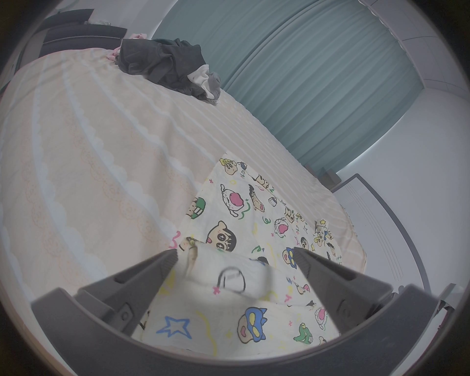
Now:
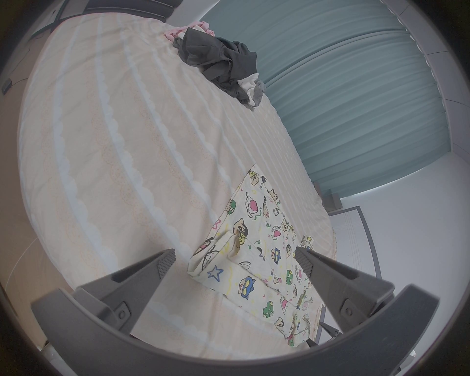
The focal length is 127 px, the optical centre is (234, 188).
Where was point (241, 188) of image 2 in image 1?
[211, 180]
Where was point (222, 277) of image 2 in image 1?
[195, 330]
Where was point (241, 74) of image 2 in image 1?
[188, 67]
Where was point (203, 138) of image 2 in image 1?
[144, 131]
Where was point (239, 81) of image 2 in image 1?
[190, 77]
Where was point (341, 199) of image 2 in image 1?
[337, 173]
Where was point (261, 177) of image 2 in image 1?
[240, 163]
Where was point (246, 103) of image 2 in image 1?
[205, 99]
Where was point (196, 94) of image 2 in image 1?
[138, 94]
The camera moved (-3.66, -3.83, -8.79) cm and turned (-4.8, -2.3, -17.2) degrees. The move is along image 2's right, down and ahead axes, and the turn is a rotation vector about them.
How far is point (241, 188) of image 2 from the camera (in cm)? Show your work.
In image 1: (211, 180)
Lens distortion: small
Without the rotation = (211, 180) rotated by (4.8, 2.3, 17.2) degrees = (221, 164)
Shift in y = 164 - 188 = -24 px
Pixels from centre = 164 - 188 = -24 px
Depth = (focal length * move down - pixels from centre * move ahead) / shift = (127 * (-3.83) - (-24) * (-8.79)) / (-24) = (-486.41 - 210.96) / (-24) = -697.37 / (-24) = 29.1 cm
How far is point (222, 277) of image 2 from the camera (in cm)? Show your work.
In image 1: (195, 330)
Lens distortion: too large to triangulate
Depth ~ 15.9 cm
